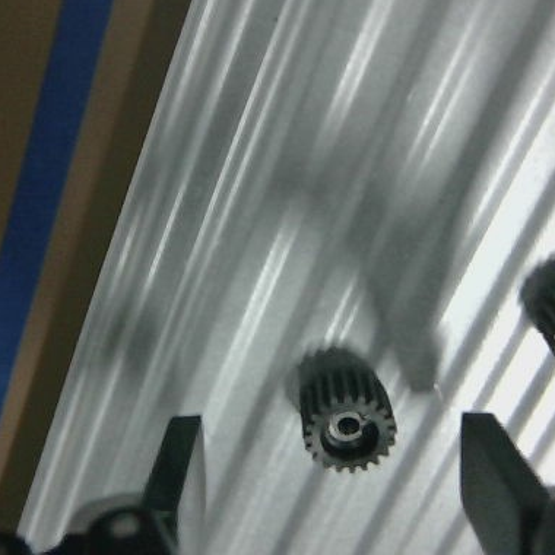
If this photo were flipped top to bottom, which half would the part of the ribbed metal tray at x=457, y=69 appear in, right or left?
Right
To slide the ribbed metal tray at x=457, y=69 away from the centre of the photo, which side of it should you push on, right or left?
Left
